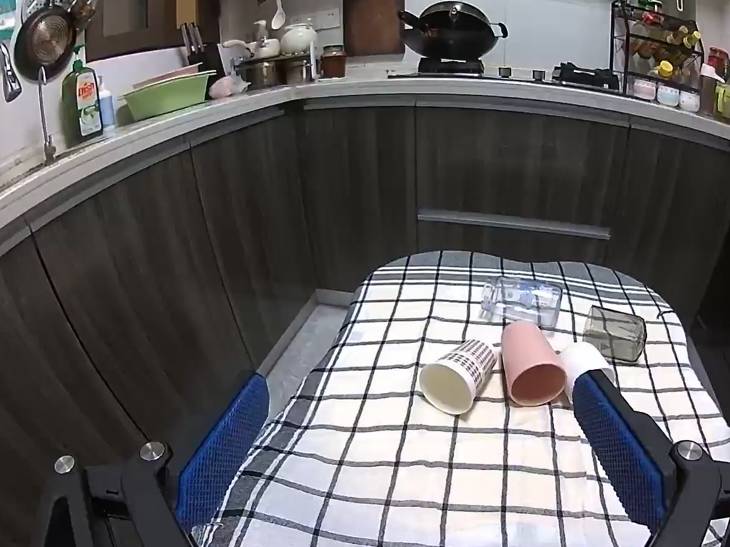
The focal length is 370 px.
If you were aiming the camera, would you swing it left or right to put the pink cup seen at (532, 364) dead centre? right
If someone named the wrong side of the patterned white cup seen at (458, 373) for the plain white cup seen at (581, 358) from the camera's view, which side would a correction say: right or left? right
